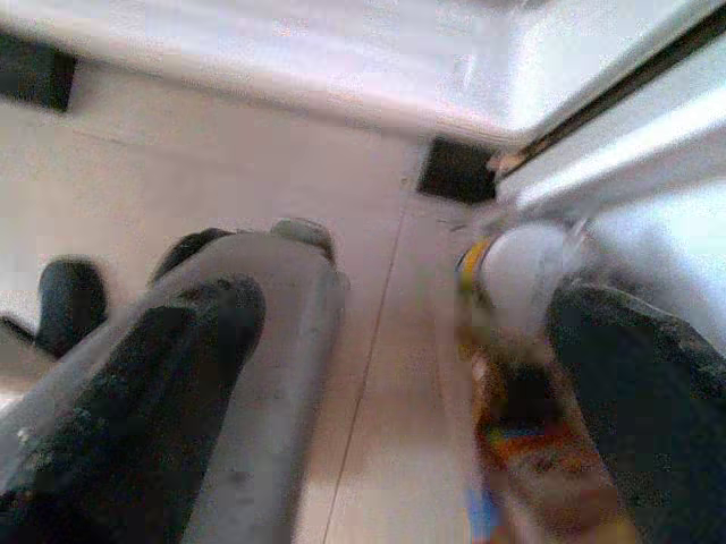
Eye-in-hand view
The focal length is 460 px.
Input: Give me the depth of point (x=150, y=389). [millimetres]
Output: 62 millimetres or so.
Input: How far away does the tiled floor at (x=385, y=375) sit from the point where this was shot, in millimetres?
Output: Somewhere near 587 millimetres.
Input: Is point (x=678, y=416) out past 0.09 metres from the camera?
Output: No
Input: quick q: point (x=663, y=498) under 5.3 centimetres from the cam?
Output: No
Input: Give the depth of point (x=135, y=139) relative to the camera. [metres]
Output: I'd say 0.560 metres.
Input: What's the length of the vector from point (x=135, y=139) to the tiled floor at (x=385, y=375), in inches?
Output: My estimate is 16.7 inches.
